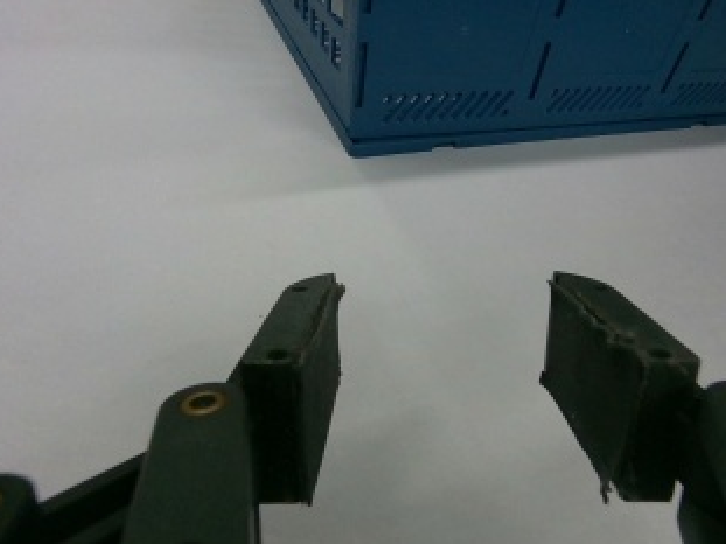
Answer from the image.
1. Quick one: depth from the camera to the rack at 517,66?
Roughly 212 mm.
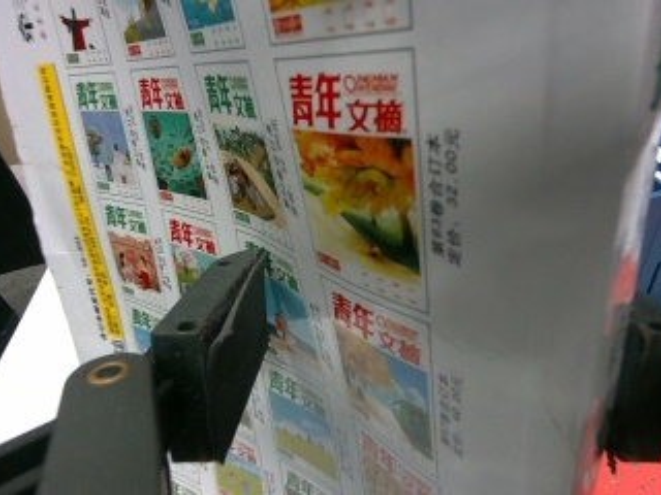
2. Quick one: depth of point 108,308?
Roughly 187 mm.
